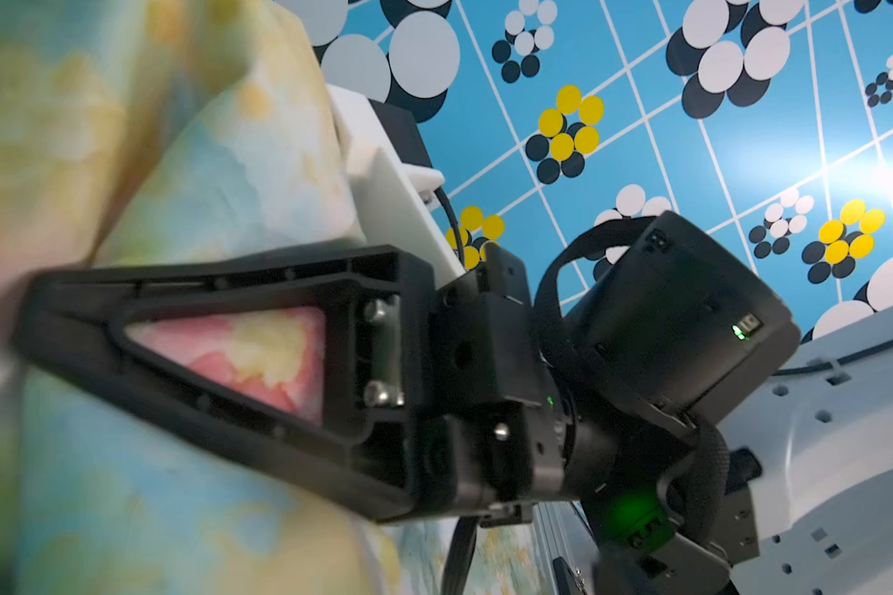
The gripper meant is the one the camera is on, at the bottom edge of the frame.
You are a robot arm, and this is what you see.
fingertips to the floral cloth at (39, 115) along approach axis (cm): 2
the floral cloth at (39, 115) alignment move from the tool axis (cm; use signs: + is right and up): (-7, 8)
